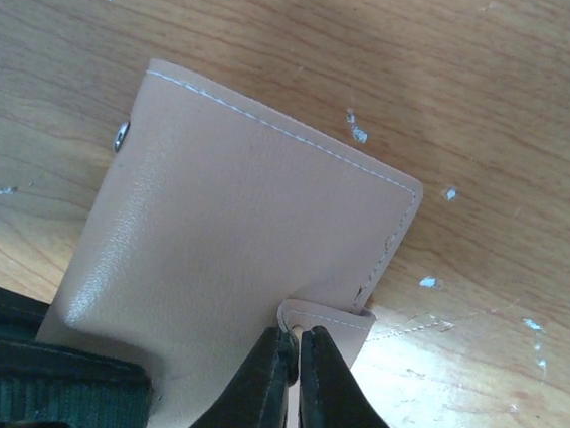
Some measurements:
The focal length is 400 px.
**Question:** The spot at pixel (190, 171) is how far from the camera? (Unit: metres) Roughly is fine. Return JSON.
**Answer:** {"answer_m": 0.08}

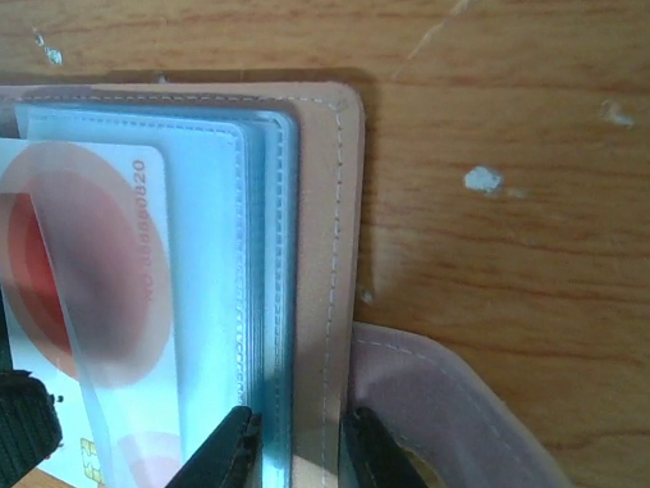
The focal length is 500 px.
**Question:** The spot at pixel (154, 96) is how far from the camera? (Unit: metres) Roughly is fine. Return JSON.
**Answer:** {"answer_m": 0.10}

